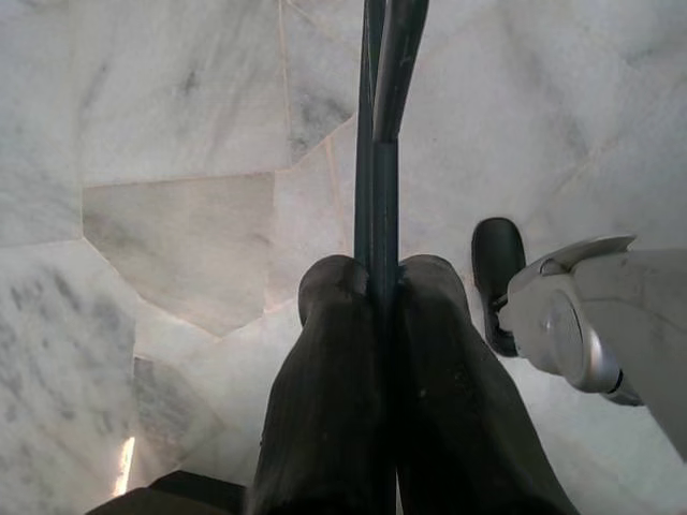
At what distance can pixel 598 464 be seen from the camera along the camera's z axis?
1.916ft

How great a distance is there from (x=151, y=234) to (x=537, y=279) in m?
0.59

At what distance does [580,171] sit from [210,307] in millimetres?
576

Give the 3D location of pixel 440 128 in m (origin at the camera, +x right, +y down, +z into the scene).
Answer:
(0.134, -0.190, 0.606)

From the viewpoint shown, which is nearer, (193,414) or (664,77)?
(664,77)

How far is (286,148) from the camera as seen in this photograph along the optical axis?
64.7 cm

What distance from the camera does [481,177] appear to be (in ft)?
1.96

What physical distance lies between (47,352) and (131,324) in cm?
17.8

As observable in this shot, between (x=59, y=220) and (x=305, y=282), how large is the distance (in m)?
0.80

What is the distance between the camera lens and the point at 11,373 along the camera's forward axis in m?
0.76

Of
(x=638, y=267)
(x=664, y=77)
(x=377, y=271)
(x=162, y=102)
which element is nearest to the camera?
(x=377, y=271)

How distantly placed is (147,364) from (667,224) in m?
0.80

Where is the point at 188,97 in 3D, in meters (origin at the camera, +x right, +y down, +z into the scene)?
(-0.251, -0.262, 0.673)

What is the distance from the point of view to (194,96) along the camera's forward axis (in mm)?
671

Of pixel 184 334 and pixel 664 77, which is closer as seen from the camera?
pixel 664 77

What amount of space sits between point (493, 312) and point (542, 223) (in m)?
0.14

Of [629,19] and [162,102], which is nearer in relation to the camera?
[629,19]

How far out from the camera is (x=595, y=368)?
247 millimetres

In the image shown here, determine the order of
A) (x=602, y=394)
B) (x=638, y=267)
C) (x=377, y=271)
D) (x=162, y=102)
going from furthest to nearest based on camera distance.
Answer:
(x=162, y=102) → (x=602, y=394) → (x=638, y=267) → (x=377, y=271)

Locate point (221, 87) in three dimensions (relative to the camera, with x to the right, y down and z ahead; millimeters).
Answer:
(-194, -272, 662)

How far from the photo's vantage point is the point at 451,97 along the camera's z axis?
23.75 inches

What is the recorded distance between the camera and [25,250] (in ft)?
2.43

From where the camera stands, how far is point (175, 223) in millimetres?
684
